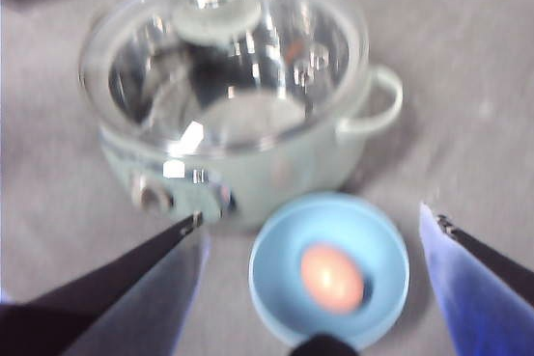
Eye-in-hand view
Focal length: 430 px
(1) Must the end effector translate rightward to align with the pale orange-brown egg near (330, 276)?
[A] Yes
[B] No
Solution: [A]
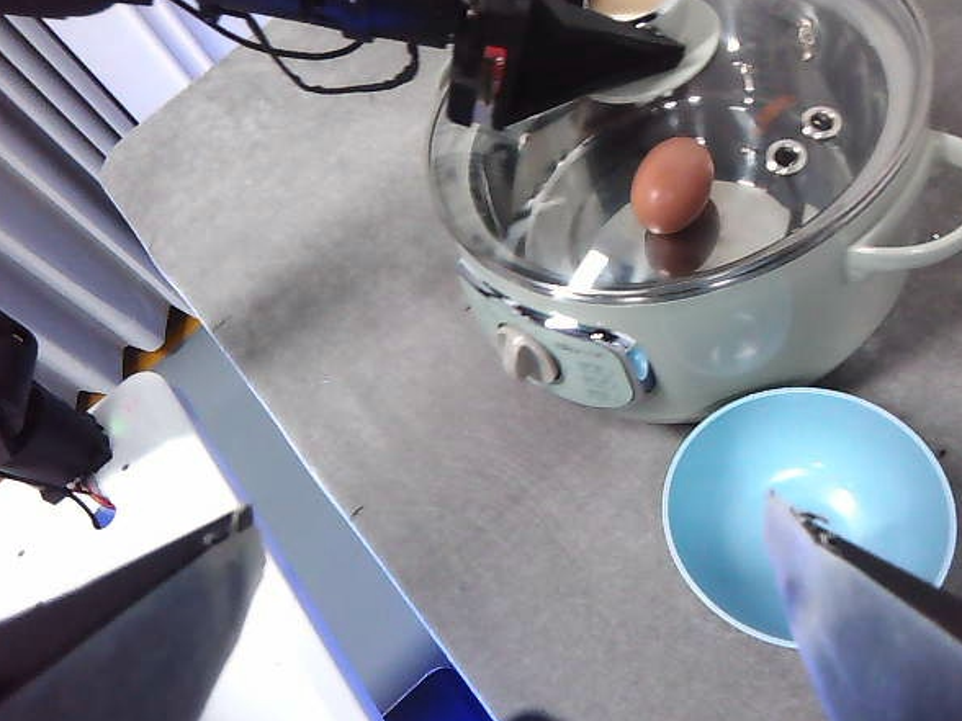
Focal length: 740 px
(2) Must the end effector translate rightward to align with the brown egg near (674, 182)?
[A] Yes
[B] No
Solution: [A]
